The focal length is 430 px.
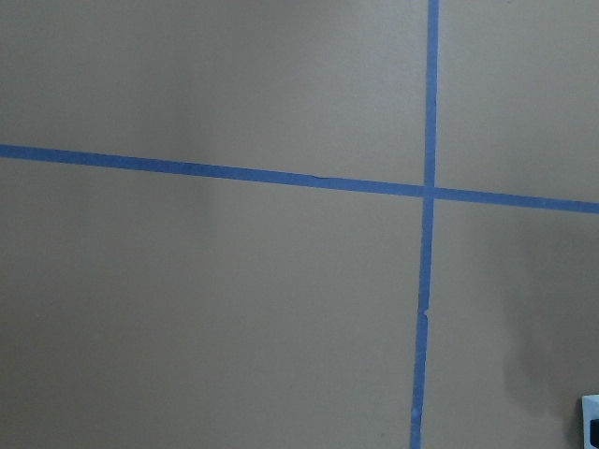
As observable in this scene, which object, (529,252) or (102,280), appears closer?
(102,280)

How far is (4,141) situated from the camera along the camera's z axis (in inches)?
13.27

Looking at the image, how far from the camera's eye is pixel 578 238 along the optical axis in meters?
0.395

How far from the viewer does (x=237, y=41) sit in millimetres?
367

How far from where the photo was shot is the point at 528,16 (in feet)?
1.330

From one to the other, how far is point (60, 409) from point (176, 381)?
87 millimetres

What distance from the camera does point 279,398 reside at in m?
0.350

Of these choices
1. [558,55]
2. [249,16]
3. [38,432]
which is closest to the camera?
[38,432]

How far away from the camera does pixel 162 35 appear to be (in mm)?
359

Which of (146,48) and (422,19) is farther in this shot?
(422,19)

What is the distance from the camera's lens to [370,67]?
1.249ft

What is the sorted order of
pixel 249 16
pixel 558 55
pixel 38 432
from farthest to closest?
pixel 558 55 > pixel 249 16 > pixel 38 432

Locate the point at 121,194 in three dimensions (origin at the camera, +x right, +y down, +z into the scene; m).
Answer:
(-0.142, -0.026, 0.346)

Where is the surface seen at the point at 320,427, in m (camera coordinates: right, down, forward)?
(0.017, 0.163, 0.353)

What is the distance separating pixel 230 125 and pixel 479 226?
23.3 centimetres

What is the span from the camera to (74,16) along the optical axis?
0.351m

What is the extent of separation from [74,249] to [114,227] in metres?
0.034

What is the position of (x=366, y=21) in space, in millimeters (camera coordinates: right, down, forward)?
(59, -181, 384)

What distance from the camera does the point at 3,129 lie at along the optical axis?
0.338 m

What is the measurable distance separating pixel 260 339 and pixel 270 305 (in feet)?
0.092

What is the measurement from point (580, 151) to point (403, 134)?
0.562ft

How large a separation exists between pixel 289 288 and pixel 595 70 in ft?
1.167

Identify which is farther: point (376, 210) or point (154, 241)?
point (376, 210)
